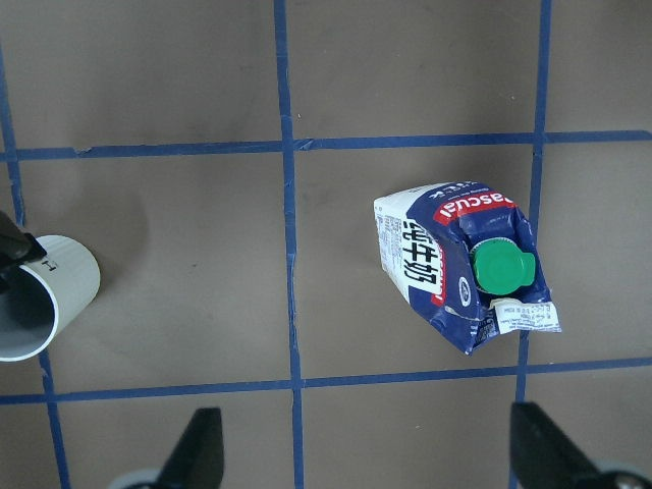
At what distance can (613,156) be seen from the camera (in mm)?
454

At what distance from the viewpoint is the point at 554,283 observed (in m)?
0.479

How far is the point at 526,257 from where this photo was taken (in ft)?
0.881

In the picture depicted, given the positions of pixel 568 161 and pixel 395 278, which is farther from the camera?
pixel 568 161

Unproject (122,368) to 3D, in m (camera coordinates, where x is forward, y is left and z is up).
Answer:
(0.465, 0.207, -0.125)

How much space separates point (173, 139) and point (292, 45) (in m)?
0.134

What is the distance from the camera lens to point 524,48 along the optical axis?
0.426 m

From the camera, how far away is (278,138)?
1.404ft

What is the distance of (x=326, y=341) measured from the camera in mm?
475

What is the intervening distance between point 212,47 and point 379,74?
0.486ft

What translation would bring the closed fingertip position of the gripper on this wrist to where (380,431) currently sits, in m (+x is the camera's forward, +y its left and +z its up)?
(0.342, -0.041, -0.142)

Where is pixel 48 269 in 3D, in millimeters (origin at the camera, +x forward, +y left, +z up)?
(362, 219, -22)

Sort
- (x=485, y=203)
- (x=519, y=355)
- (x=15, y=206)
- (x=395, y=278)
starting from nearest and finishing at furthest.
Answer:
(x=485, y=203), (x=395, y=278), (x=15, y=206), (x=519, y=355)

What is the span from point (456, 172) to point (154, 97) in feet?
0.929

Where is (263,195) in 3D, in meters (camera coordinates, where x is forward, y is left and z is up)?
(0.438, 0.064, 0.043)

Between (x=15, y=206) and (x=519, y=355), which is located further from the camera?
(x=519, y=355)

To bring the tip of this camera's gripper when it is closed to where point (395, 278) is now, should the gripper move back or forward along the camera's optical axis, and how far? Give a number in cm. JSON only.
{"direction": "forward", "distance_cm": 23.3}

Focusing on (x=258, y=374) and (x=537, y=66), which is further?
(x=258, y=374)

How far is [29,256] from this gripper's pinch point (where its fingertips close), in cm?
24.5

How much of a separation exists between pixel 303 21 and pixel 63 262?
28.6 centimetres

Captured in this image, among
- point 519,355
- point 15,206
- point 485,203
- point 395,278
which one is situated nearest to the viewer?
point 485,203

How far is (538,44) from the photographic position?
426mm

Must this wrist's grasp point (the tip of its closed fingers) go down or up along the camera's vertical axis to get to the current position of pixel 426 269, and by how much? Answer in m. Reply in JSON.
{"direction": "up", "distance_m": 0.040}

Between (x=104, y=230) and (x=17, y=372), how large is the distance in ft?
0.560

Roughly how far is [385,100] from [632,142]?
244 millimetres

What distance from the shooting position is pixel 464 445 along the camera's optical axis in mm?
513

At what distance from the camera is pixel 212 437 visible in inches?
5.22
